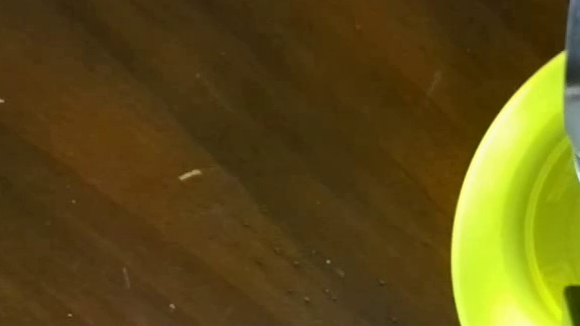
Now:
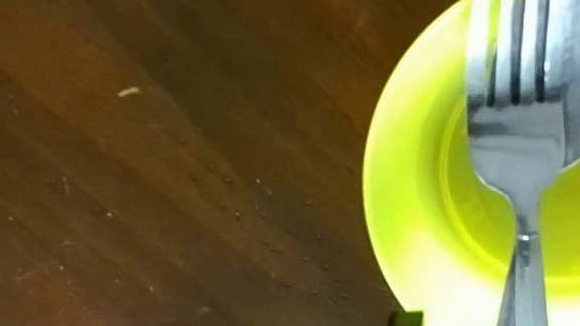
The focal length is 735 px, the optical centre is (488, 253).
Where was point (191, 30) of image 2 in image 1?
[255, 106]
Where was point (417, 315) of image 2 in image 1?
moved
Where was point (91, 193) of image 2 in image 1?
[153, 284]
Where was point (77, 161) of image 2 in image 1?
[138, 251]
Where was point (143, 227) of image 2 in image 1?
[208, 317]
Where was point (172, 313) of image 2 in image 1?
out of view
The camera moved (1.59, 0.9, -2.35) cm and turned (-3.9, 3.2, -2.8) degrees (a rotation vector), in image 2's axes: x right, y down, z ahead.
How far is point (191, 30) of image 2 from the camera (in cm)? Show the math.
In image 1: (255, 106)
Lens distortion: small
Without the rotation = (255, 106) rotated by (3.9, -3.2, 2.8) degrees = (214, 37)
Parallax in x = 214 - 191 = 23 px
Pixels from centre = 214 - 488 = -274 px
Depth = (focal length × move right - pixels from centre × move ahead) / parallax = (735 × 1.59 - (-274) × (-2.35)) / 23 = (1168.65 - 643.9) / 23 = 524.75 / 23 = 22.8 cm
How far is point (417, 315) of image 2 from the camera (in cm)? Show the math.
In image 1: it moved, so can't triangulate
Depth ≈ 14.9 cm
